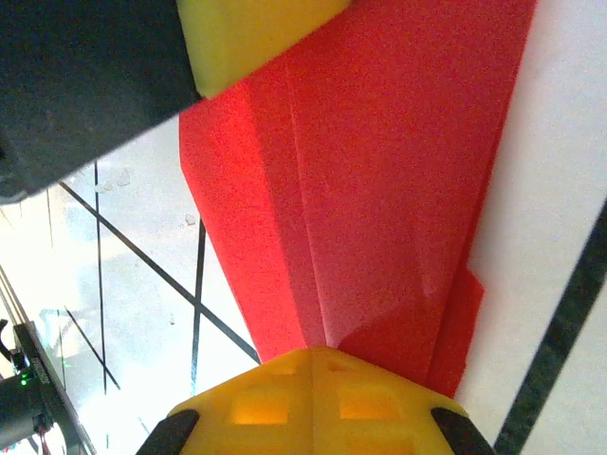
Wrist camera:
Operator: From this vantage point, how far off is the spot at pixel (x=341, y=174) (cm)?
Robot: 7.8 cm
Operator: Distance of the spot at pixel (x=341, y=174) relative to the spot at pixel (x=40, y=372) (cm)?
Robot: 43.1 cm
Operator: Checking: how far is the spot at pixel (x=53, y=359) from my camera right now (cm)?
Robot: 34.6 cm
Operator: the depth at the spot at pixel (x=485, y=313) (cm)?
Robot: 6.5 cm
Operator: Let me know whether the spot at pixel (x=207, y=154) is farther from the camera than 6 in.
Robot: No
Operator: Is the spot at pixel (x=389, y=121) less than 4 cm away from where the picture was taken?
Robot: No
